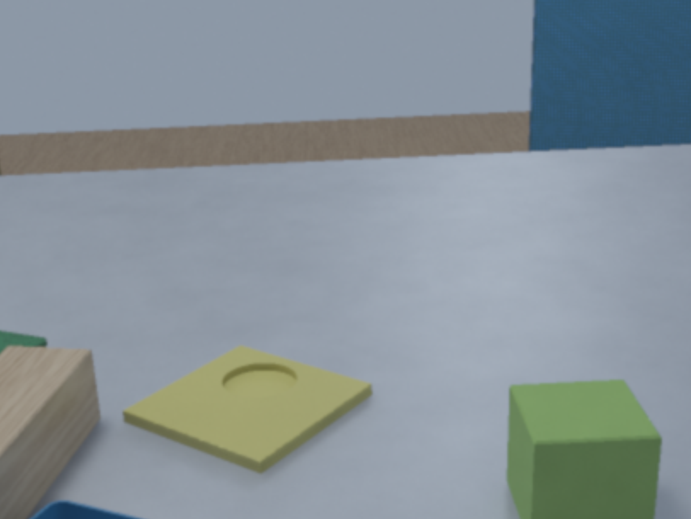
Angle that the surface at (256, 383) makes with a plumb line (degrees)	90 degrees
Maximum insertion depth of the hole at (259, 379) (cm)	0.6 cm
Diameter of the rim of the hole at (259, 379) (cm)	4.8 cm
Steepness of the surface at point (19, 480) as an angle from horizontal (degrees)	90 degrees
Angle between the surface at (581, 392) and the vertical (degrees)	90 degrees
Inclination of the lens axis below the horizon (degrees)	20 degrees
